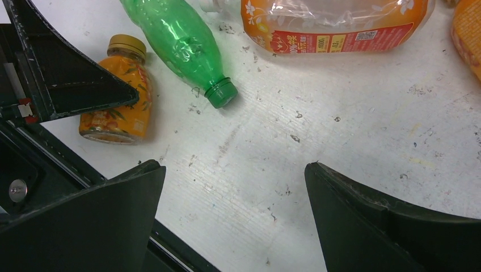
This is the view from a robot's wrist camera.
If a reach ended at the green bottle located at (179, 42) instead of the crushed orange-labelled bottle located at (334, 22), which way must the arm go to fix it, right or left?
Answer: right
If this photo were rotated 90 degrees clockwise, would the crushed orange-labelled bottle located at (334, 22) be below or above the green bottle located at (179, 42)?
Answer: below
